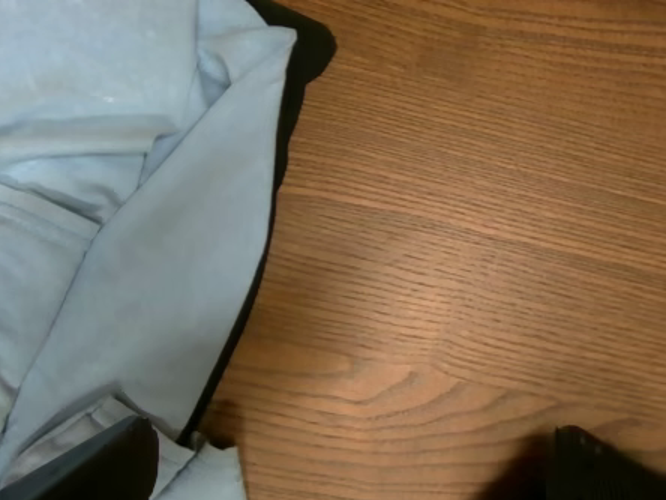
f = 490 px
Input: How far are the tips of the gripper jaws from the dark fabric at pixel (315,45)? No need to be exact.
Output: Roughly 9 inches
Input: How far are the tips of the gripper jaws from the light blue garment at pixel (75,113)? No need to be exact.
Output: Roughly 9 inches
